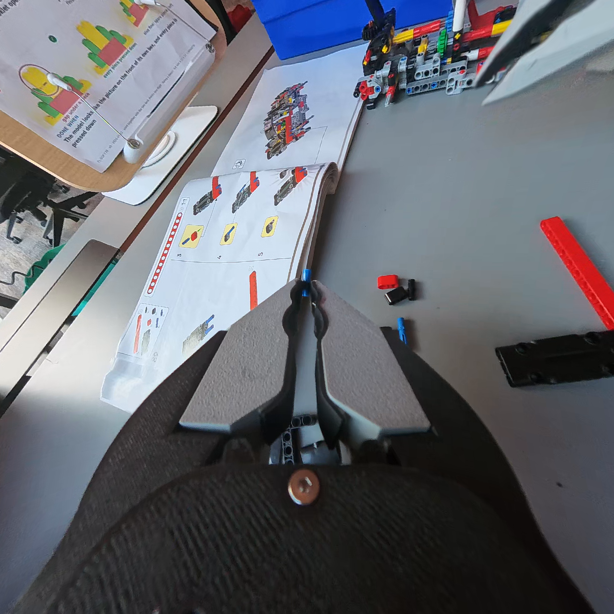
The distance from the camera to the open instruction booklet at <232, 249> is 10.2 inches.
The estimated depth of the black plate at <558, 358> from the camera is 5.5 inches.
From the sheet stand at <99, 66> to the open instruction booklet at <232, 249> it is 11.2 inches.
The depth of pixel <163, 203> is 14.9 inches.
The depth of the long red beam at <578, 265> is 6.1 inches.
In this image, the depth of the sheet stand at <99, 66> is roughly 11.9 inches.
